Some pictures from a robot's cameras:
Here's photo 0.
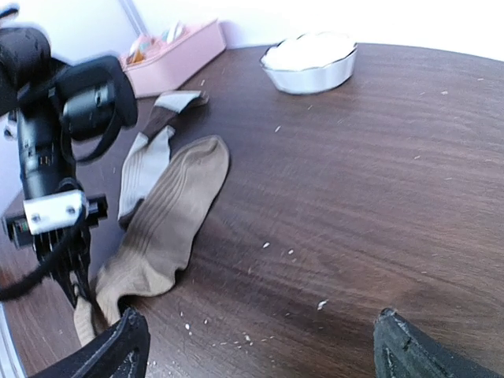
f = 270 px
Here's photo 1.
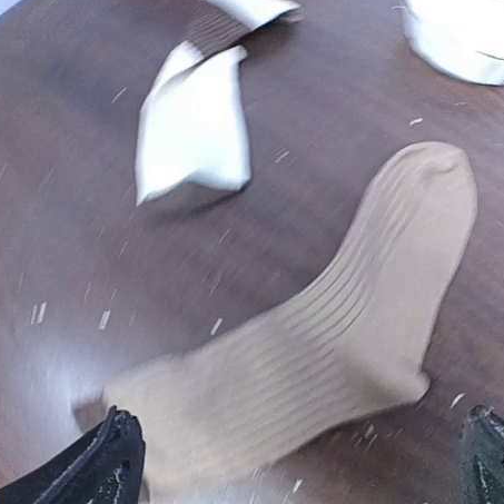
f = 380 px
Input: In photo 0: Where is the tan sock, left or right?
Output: left
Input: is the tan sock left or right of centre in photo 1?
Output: right
